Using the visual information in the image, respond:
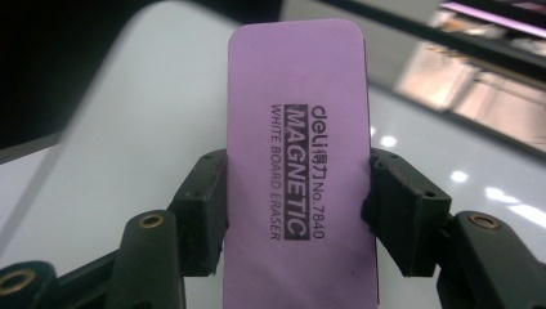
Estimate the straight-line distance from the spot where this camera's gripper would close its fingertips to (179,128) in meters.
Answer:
0.073

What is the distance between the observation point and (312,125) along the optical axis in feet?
0.297

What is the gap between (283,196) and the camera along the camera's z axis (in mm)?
91

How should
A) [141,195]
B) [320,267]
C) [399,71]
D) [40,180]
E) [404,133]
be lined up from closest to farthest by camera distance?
[320,267], [404,133], [141,195], [40,180], [399,71]

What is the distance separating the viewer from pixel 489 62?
893mm

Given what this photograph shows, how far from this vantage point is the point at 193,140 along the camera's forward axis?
145mm

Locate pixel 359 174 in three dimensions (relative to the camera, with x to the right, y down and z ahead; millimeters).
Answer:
(28, 6, 90)

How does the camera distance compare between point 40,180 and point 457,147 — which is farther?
point 40,180

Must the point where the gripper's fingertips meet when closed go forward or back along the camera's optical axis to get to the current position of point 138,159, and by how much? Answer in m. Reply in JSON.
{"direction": "forward", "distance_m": 0.042}

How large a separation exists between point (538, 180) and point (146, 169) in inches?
6.78

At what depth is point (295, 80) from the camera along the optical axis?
0.302 feet

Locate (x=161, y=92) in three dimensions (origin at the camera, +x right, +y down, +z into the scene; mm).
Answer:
(-62, -36, 157)

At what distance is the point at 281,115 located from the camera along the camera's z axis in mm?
91

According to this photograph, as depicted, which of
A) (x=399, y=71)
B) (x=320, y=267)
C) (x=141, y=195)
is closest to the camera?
(x=320, y=267)

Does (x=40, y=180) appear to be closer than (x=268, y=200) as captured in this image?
No

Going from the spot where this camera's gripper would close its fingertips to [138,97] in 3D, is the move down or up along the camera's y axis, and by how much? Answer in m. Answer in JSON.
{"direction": "up", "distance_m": 0.042}

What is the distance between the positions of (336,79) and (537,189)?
0.084 meters

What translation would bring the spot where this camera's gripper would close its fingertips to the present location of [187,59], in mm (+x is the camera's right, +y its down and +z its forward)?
(-56, -61, 43)

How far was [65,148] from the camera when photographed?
17.3cm

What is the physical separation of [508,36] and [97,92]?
1625 millimetres

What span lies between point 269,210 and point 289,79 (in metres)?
0.044

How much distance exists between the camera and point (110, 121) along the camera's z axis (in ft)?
0.544

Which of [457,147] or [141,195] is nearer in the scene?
[457,147]

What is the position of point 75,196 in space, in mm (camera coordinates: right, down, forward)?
(-116, 24, 164)

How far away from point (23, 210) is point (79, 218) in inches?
1.83

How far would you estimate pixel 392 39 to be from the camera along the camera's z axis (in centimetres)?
144.0

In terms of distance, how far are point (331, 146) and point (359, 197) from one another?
19 mm
